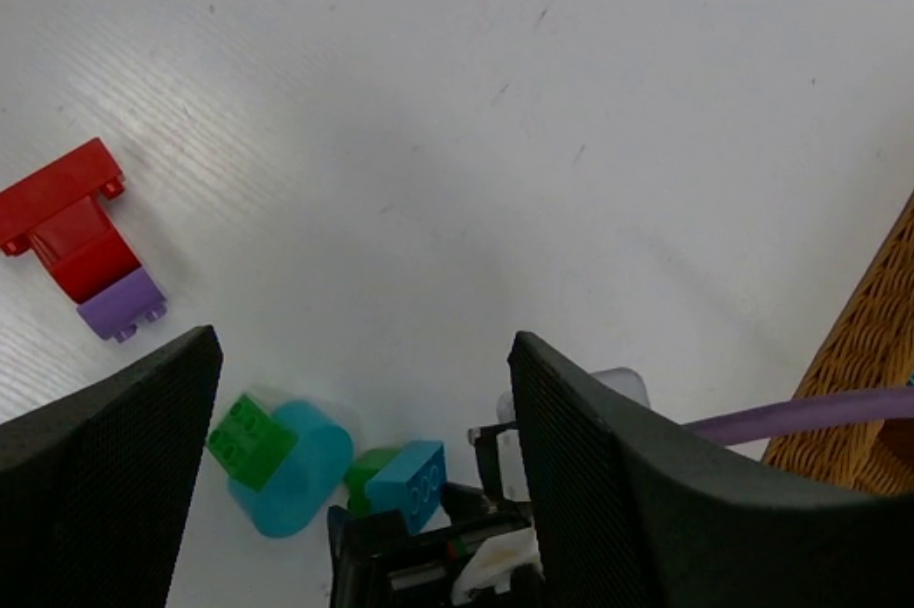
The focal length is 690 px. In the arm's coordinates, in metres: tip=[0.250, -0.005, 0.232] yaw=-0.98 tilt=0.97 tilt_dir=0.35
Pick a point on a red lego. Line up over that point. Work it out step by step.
Red lego: pixel (51, 212)
Going straight down, the gripper lands at: (241, 311)
Gap right in the picture ~ -0.088 m
Gap up in the picture ~ 0.043 m
Picture right, in the arm's axes = (cos(yaw), sin(yaw)) = (cos(-0.98), sin(-0.98)) = (0.557, -0.830)
Picture up, in the arm's axes = (-sin(yaw), cos(yaw)) = (0.830, 0.557)
Move = gap right * picture right + gap up * picture up = -0.088 * (0.557, -0.830) + 0.043 * (0.830, 0.557) = (-0.013, 0.097) m
New position = tip + move = (0.250, -0.005) + (-0.013, 0.097) = (0.237, 0.092) m
Length of the move = sqrt((-0.013)**2 + 0.097**2) = 0.098 m
Lined up already (within 0.02 m)? 0.098 >= 0.02, so no
